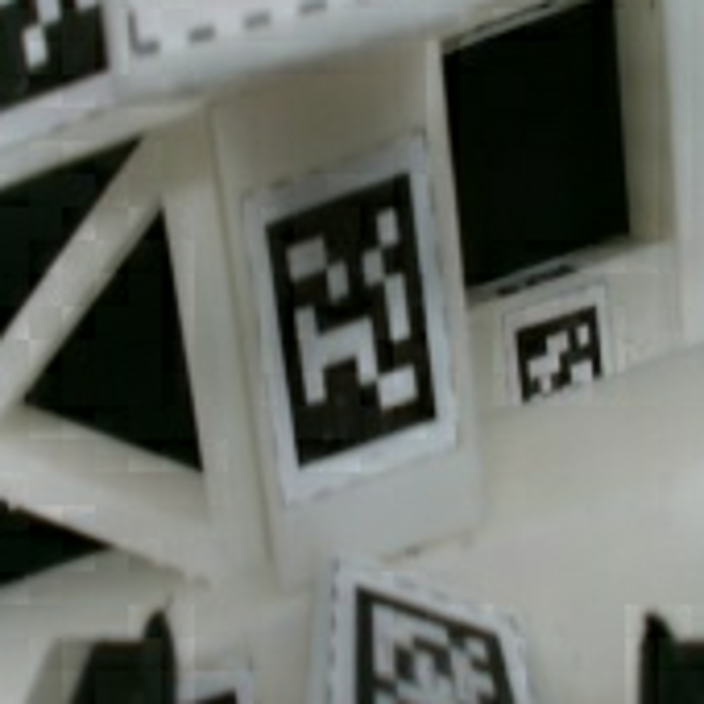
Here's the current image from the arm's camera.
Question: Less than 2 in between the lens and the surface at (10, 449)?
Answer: No.

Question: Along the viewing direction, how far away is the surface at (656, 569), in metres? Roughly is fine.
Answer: It's roughly 0.09 m from the lens.

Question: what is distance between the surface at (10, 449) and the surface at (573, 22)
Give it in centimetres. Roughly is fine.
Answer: About 15 cm, straight-line.

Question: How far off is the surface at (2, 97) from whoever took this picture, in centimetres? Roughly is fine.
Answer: It's about 9 cm away.

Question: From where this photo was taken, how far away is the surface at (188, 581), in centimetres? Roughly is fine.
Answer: 11 cm or so.

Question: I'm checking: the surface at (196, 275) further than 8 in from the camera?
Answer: No.

